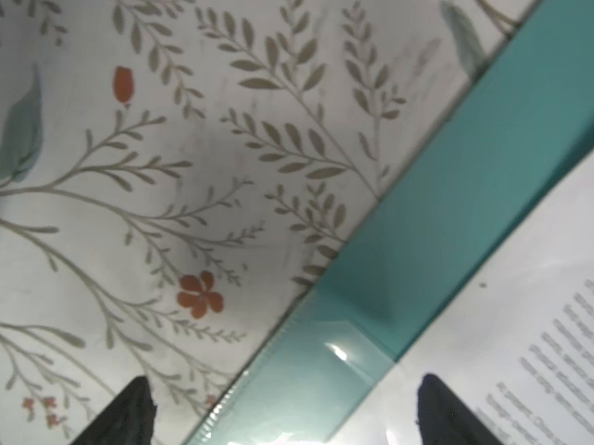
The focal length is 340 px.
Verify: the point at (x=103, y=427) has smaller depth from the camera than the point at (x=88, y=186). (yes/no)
Yes.
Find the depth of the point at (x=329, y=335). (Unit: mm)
Approximately 115 mm.
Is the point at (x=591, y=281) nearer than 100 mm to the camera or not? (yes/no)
No.
